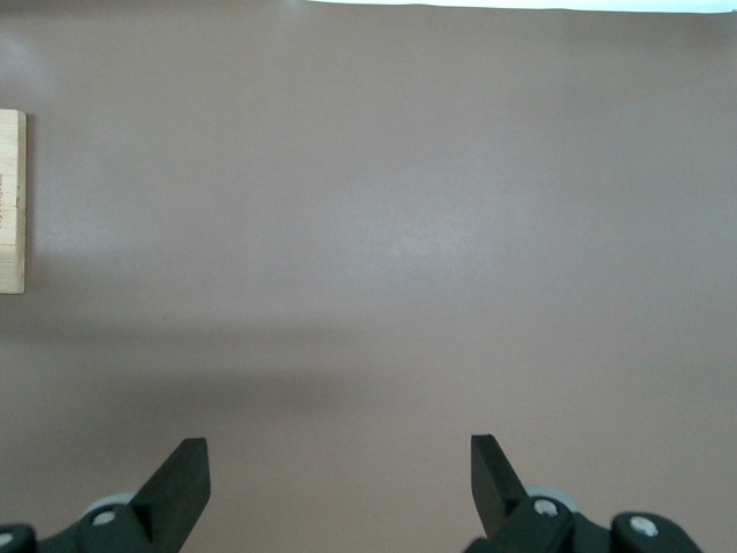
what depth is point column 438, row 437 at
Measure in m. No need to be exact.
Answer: 0.61
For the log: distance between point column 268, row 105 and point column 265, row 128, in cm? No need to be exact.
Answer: 3
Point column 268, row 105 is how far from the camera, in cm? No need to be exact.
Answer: 59
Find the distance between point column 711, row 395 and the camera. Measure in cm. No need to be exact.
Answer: 62
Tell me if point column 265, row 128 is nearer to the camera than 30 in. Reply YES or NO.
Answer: YES
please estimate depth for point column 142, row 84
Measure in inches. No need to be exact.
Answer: 23
